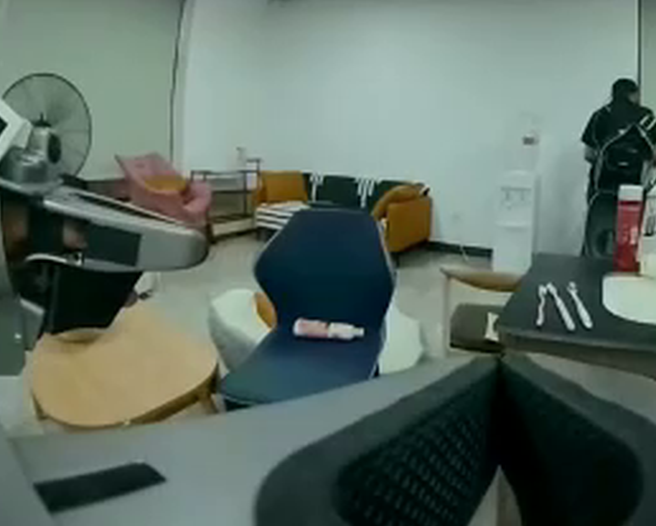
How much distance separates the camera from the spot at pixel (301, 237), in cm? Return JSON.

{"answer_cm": 134.0}

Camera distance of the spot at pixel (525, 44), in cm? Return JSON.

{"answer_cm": 260.5}

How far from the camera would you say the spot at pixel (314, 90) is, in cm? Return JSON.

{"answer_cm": 407.7}

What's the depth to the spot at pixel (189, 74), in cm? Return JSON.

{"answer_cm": 386.3}

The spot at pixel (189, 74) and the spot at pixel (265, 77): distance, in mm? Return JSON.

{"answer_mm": 968}

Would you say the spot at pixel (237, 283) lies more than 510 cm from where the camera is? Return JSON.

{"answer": false}

